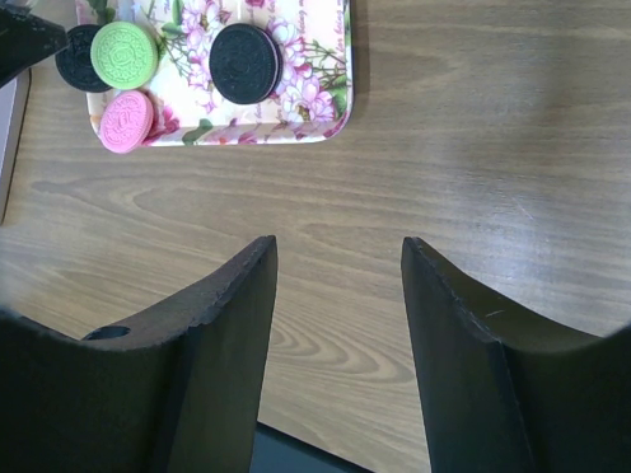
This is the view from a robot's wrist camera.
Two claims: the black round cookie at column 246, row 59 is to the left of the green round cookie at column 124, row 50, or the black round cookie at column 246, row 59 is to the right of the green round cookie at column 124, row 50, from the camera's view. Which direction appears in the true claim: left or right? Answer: right
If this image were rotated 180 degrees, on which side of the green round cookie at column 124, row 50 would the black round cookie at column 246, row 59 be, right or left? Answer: left
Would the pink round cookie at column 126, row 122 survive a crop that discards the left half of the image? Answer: no
